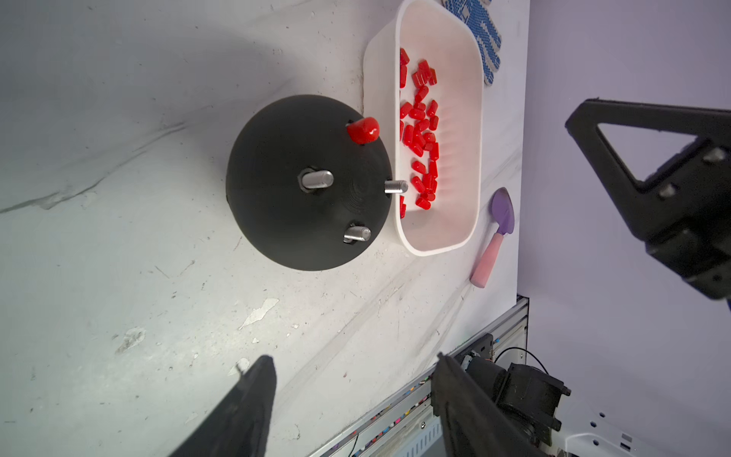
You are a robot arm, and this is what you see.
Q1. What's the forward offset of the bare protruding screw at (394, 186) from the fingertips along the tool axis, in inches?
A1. Roughly 4.0 in

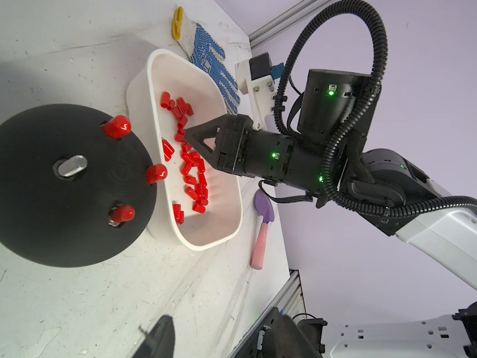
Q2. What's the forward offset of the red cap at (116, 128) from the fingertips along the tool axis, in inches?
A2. Roughly 3.7 in

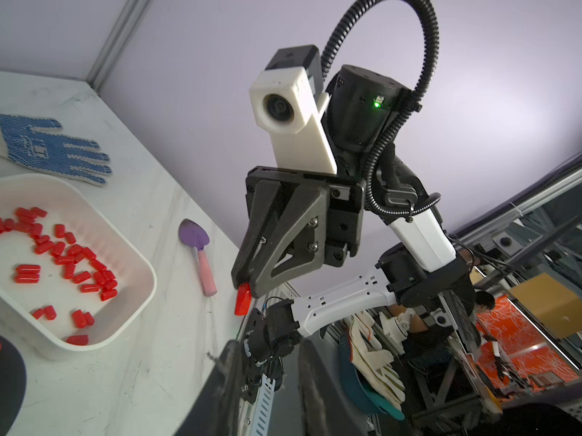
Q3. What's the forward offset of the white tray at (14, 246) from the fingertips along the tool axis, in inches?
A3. Roughly 8.9 in

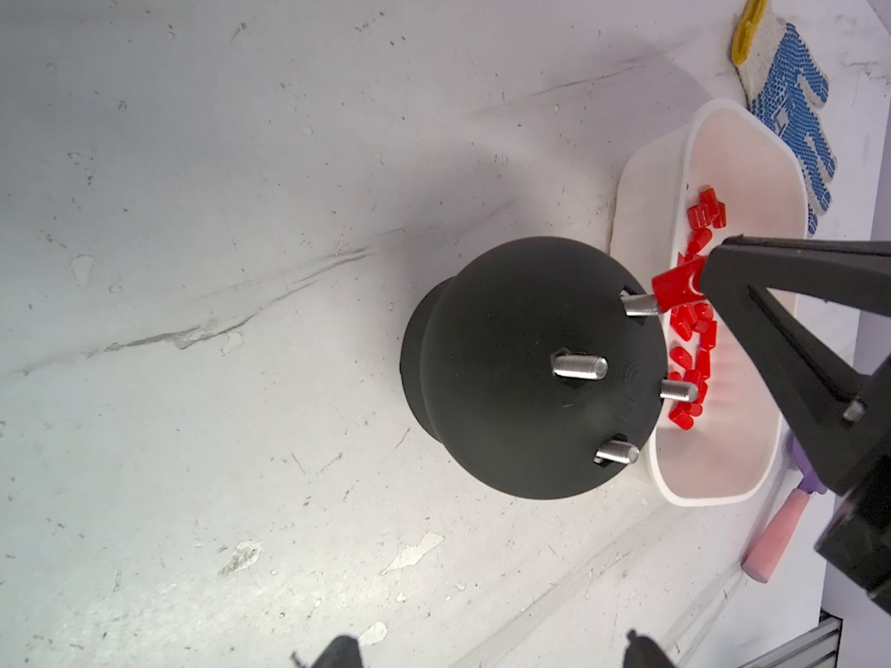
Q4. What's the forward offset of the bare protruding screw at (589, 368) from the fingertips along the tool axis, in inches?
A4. Roughly 3.7 in

